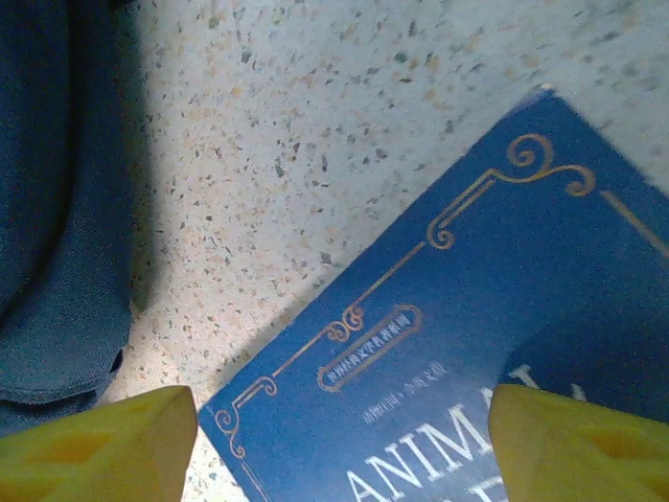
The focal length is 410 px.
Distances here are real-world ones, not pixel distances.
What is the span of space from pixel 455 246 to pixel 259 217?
64 mm

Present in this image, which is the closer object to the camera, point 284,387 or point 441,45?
point 441,45

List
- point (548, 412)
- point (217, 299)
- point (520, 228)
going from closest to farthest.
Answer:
point (548, 412) < point (520, 228) < point (217, 299)

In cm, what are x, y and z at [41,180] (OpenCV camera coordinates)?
(-8.4, -2.1, 11.6)

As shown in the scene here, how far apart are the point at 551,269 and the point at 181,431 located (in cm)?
8.9

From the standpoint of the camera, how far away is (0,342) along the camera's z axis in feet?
0.405

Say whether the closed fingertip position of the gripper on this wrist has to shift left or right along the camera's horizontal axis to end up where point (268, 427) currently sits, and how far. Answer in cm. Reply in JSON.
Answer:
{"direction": "left", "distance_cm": 2.3}

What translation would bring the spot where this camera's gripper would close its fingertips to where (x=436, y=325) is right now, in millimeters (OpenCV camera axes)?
(25, -16, 13)

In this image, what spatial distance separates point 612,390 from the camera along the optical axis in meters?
0.090

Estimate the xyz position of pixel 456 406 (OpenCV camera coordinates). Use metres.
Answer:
(0.031, 0.038, 0.104)

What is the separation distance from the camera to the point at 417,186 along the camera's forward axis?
108 mm

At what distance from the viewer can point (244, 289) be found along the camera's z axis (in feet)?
0.466

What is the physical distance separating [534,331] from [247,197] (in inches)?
3.68

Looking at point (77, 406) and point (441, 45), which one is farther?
point (77, 406)

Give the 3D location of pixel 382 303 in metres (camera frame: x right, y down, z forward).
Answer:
(0.013, 0.013, 0.112)

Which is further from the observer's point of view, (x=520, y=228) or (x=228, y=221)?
(x=228, y=221)

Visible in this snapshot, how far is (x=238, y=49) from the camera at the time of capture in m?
0.127

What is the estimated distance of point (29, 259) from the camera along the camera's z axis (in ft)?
0.390

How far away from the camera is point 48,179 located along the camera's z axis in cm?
11.8

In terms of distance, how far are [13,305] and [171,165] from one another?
6.7 centimetres

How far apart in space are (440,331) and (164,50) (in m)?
0.131

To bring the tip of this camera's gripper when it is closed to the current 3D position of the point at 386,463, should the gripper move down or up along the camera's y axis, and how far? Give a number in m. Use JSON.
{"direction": "down", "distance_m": 0.024}

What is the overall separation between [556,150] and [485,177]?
0.052ft

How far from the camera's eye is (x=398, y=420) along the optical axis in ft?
0.365

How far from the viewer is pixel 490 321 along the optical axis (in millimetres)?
100

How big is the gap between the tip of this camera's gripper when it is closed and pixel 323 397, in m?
0.031

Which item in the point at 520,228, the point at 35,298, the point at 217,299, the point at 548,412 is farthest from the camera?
the point at 217,299
